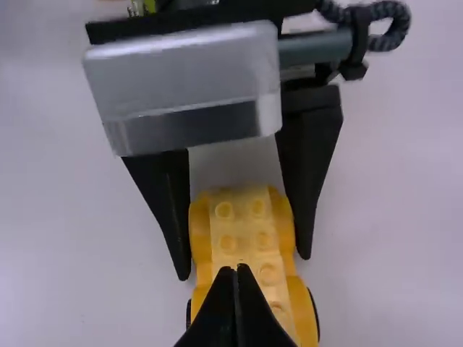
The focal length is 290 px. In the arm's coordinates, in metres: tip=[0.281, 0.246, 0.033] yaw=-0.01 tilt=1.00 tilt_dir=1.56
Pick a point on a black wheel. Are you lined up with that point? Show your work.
Black wheel: at (317, 323)
Where the gripper would land, going straight down: (236, 307)
Error right in the image: about 0.037 m
Error up in the image: about -0.010 m
Image right, in the arm's axes = (cos(yaw), sin(yaw)) = (cos(-0.01), sin(-0.01)) = (1.000, -0.010)
Image up, in the arm's axes = (-sin(yaw), cos(yaw)) = (0.010, 1.000)
Move = error right * image right + error up * image up = 0.037 * (1.000, -0.010) + (-0.010) * (0.010, 1.000) = (0.037, -0.010) m
Goal = tip + move = (0.281, 0.246) + (0.037, -0.010) = (0.318, 0.236) m
Length of the move = sqrt(0.037^2 + (-0.010)^2) = 0.038 m
Lined up (within 0.02 m)? 0.038 >= 0.02, so no
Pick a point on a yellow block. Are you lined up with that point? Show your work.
Yellow block: at (239, 225)
Where the gripper would land, going straight down: (236, 307)
Error right in the image: about 0.003 m
Error up in the image: about 0.032 m
Image right, in the arm's axes = (cos(yaw), sin(yaw)) = (cos(-0.01), sin(-0.01)) = (1.000, -0.010)
Image up, in the arm's axes = (-sin(yaw), cos(yaw)) = (0.010, 1.000)
Move = error right * image right + error up * image up = 0.003 * (1.000, -0.010) + 0.032 * (0.010, 1.000) = (0.003, 0.032) m
Goal = tip + move = (0.281, 0.246) + (0.003, 0.032) = (0.284, 0.278) m
Length of the move = sqrt(0.003^2 + 0.032^2) = 0.032 m
Lined up (within 0.02 m)? 0.032 >= 0.02, so no
